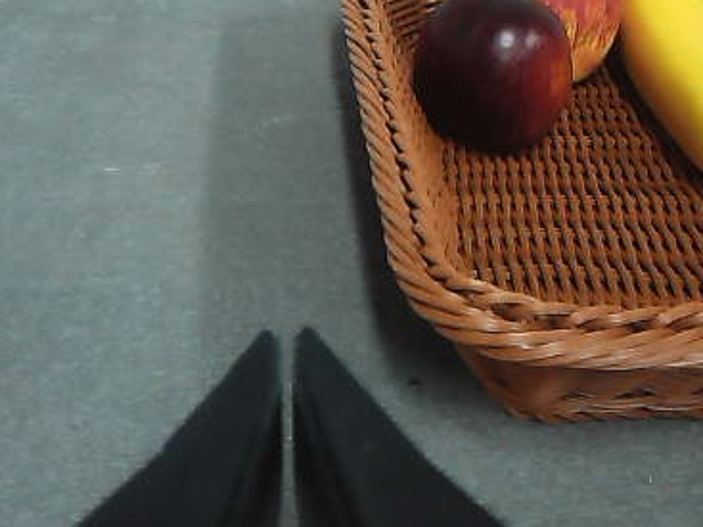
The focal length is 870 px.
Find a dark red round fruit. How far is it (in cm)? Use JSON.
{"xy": [493, 58], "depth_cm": 33.2}
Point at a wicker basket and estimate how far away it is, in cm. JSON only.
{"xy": [600, 280], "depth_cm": 29.7}
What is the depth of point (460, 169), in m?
0.348
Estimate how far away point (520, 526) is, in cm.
22.9
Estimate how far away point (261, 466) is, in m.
0.097
